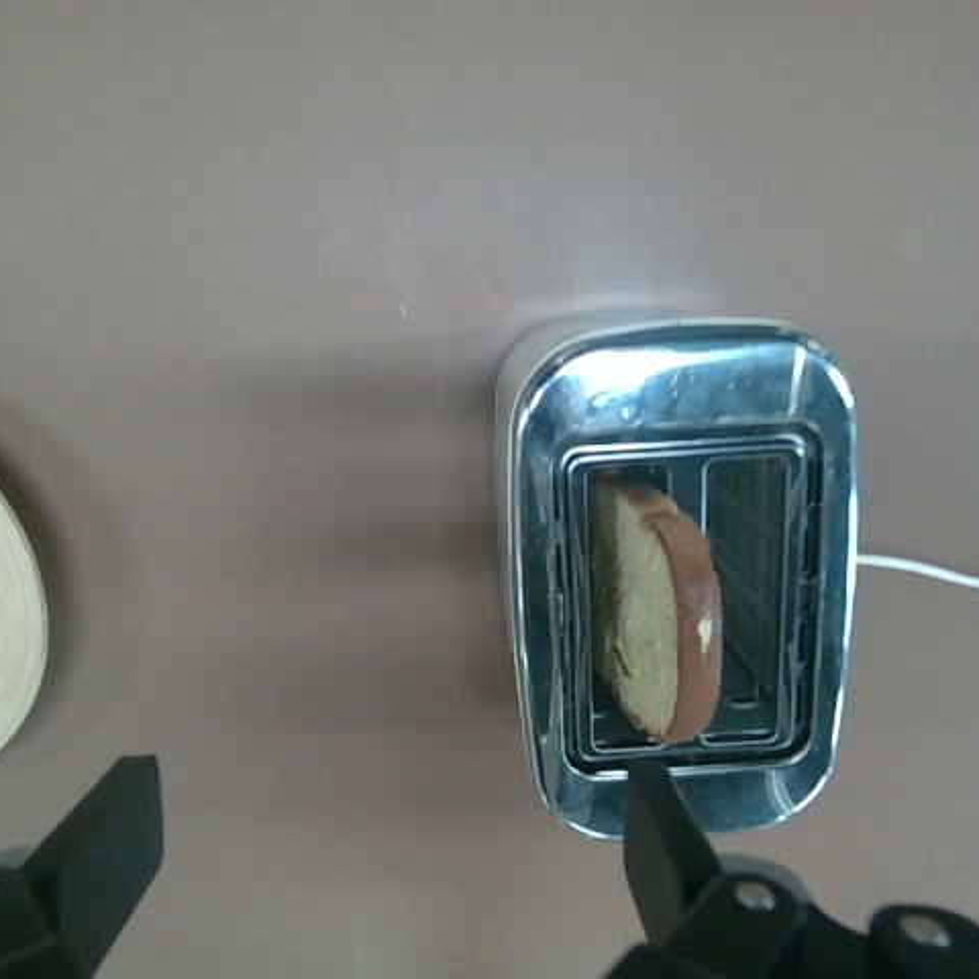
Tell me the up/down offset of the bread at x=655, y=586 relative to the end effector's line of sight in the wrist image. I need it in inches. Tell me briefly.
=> Around 0.1 inches up, I think.
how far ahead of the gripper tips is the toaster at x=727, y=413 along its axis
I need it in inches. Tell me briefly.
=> About 7.1 inches.
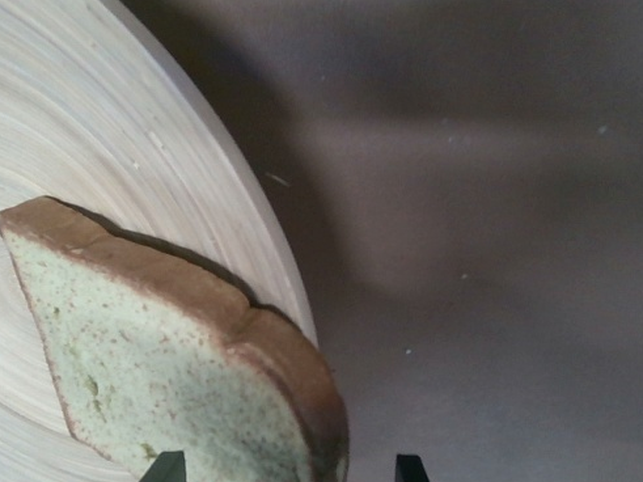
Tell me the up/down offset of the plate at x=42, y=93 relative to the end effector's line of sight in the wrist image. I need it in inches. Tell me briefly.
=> Around 4.8 inches up, I think.
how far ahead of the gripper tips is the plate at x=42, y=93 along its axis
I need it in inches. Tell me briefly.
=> About 0.4 inches.
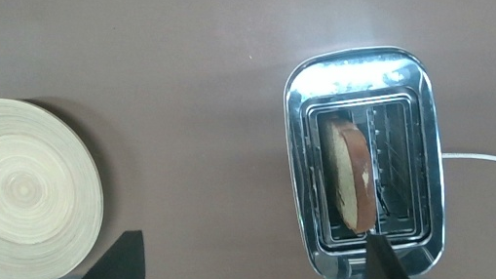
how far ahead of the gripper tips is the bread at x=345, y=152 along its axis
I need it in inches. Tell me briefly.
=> About 7.4 inches.
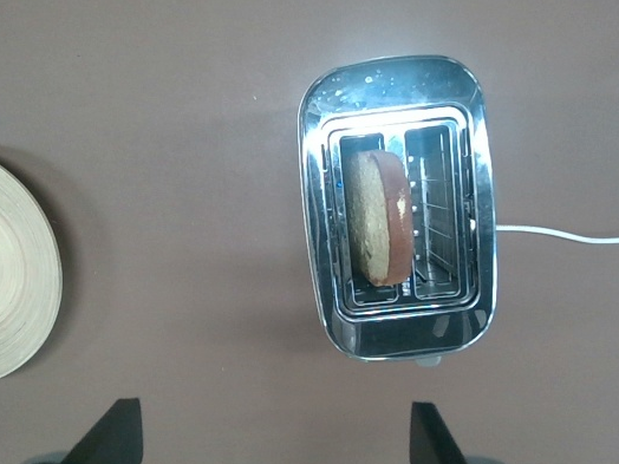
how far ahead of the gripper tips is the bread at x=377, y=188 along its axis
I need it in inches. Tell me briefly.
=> About 7.1 inches.
